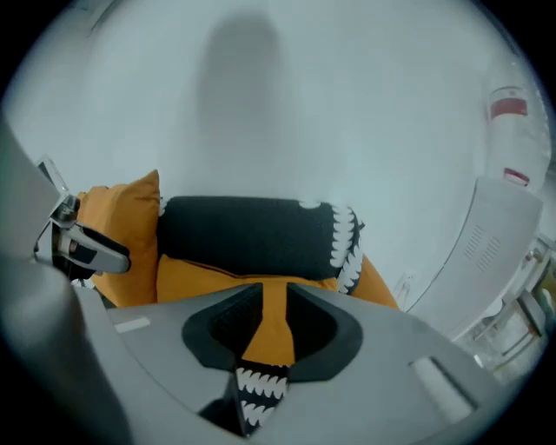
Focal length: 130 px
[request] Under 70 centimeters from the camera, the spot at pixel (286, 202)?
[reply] Yep.
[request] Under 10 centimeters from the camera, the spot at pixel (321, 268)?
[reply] Nope.
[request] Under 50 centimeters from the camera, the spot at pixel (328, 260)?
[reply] Yep.
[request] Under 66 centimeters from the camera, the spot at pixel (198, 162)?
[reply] Yep.
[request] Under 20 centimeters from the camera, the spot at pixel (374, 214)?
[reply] Nope.
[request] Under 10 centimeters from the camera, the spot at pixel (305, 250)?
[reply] Nope.
